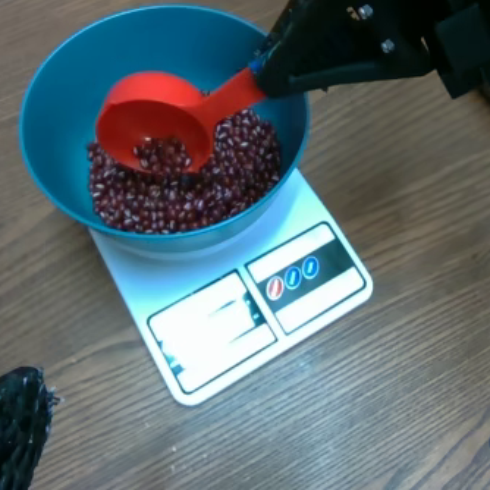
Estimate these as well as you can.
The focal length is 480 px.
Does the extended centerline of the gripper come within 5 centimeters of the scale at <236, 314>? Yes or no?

No

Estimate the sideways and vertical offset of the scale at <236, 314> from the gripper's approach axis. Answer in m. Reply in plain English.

To center the scale at <236, 314> on the tool axis, the gripper moves 0.029 meters left and 0.117 meters down.

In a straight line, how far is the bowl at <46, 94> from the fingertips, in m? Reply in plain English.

The separation between the fingertips and the bowl at <46, 94> measures 0.265 meters.

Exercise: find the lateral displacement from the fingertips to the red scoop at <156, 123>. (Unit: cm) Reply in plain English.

To be in line with the red scoop at <156, 123>, the fingertips should slide 6.9 centimeters left.

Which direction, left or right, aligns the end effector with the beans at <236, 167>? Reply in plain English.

To grasp the beans at <236, 167>, the jaws have to slide left.

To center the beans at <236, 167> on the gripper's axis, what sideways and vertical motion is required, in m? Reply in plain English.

The alignment correction needed for the beans at <236, 167> in the end effector's frame is 0.030 meters left and 0.031 meters down.

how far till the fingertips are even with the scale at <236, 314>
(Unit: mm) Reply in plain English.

The gripper's remaining advance to be level with the scale at <236, 314> is 185 millimeters.

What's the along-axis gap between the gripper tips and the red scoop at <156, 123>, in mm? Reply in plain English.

To be level with the red scoop at <156, 123>, the gripper must still advance 188 millimeters.

